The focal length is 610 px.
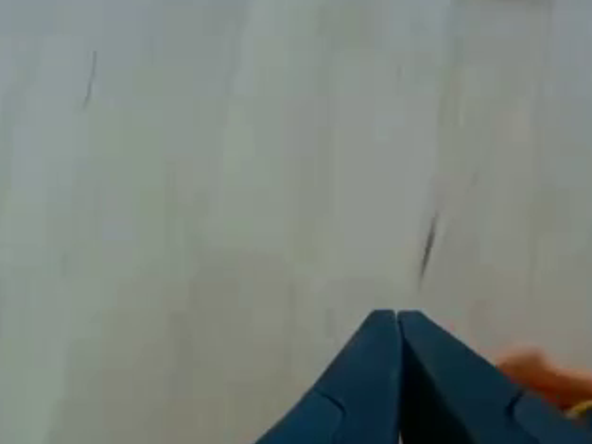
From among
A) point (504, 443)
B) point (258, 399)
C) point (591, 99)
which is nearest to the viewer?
point (504, 443)

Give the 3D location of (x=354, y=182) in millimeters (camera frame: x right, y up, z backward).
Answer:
(26, 18, -272)

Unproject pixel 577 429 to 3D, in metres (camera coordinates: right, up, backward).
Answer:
(0.030, -0.022, -0.064)

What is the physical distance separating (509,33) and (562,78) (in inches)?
1.28

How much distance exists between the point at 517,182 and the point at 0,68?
0.801ft

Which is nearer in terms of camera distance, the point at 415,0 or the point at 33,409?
the point at 33,409

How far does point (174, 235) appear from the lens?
27.1 cm

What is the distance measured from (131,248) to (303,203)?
0.078m

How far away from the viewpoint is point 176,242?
0.270 meters

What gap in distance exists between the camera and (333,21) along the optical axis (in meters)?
0.290

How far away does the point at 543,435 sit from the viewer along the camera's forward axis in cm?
6.1

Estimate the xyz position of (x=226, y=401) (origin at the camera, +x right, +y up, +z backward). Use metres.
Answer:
(-0.029, -0.074, -0.254)

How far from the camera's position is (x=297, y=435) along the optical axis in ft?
0.205

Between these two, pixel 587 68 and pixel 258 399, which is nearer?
pixel 258 399

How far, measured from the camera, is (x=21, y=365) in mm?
261

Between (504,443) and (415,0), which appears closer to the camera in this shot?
(504,443)

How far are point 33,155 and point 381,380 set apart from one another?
249 mm

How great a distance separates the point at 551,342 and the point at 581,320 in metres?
0.017

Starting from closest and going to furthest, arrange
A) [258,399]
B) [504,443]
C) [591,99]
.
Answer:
[504,443] < [258,399] < [591,99]

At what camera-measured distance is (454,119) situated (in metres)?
0.276

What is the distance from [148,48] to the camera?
11.47 inches

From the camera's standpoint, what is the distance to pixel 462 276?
0.260 m

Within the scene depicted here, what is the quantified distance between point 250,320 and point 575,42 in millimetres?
197
